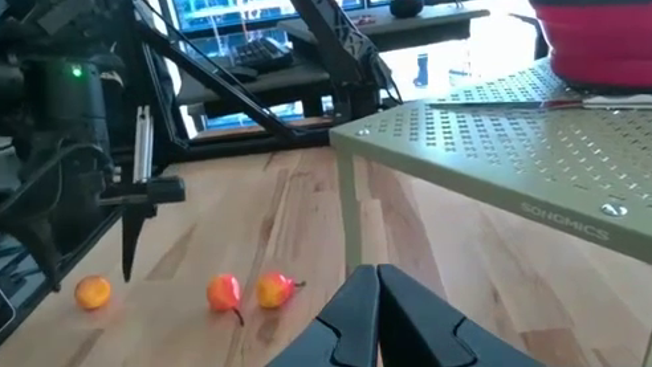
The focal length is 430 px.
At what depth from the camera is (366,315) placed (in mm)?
74

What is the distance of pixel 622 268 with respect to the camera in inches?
14.30

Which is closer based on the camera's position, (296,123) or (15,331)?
(15,331)

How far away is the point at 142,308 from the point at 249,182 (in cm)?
28.4

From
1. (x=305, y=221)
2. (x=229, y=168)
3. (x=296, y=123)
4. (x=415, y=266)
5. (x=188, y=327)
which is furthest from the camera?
(x=296, y=123)

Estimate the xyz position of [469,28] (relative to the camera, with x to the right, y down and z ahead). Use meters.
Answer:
(0.369, -0.396, 1.105)

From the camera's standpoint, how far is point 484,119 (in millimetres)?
303

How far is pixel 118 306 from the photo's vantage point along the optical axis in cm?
41.9

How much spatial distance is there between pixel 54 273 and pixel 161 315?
0.103 m

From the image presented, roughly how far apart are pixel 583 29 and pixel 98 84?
39.2 centimetres

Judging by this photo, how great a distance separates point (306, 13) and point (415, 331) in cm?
60.4

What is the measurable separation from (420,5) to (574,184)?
101.5cm

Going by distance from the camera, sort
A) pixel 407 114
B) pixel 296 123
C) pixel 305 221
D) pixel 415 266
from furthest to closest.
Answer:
pixel 296 123 → pixel 305 221 → pixel 415 266 → pixel 407 114

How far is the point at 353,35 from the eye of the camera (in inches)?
26.20

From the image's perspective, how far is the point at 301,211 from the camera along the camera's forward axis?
55.1 centimetres

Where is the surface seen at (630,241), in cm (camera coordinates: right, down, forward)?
(12.0, 2.3, 16.3)

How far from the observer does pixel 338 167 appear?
34.3 cm

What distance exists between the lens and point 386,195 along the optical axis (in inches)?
21.86

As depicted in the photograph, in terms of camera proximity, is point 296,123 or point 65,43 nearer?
point 65,43

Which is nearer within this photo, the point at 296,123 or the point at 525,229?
the point at 525,229

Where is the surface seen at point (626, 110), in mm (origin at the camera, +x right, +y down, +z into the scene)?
(202, -49, 282)

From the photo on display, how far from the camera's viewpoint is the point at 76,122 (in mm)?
369

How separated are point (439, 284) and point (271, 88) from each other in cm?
74.9
